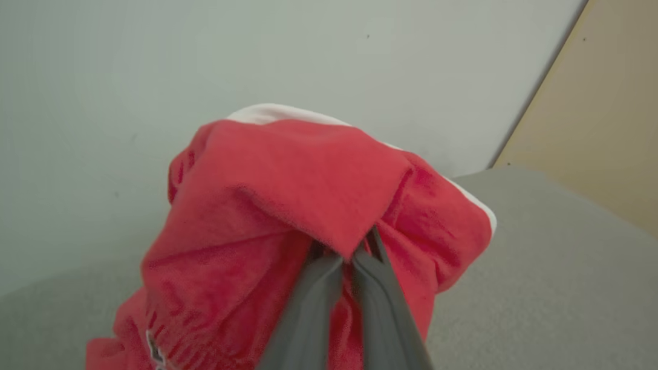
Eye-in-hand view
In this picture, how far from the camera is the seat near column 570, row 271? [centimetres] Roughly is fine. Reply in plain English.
The camera sees the seat near column 570, row 271 at a depth of 33 cm.
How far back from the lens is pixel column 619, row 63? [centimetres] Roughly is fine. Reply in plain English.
Measured from the camera, pixel column 619, row 63 is 71 cm away.
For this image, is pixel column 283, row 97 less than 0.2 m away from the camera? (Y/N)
N
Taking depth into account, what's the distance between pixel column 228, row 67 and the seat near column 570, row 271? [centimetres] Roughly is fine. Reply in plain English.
As the crow flies, pixel column 228, row 67 to the seat near column 570, row 271 is 53 cm.
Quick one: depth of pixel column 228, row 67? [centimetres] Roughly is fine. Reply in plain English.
In this image, the depth of pixel column 228, row 67 is roughly 43 cm.
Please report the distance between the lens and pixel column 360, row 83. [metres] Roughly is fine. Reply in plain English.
The distance between the lens and pixel column 360, row 83 is 0.56 m.
